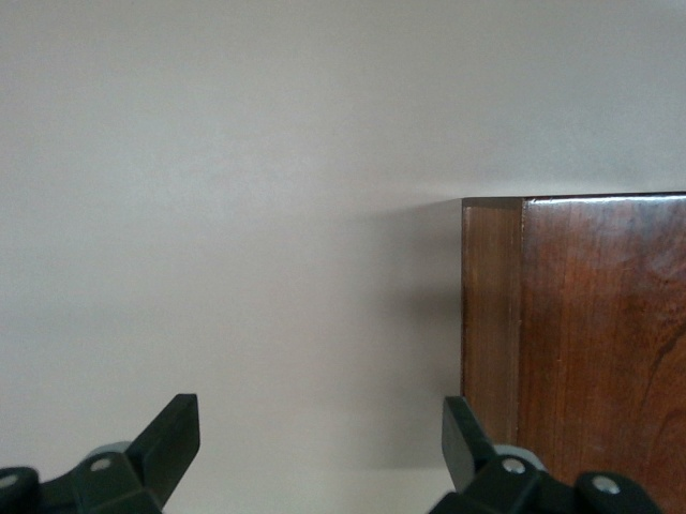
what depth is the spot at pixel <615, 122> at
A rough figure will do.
around 56 cm
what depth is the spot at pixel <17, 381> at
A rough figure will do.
around 63 cm
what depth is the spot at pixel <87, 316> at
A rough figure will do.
around 62 cm
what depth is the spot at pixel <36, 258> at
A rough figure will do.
around 61 cm
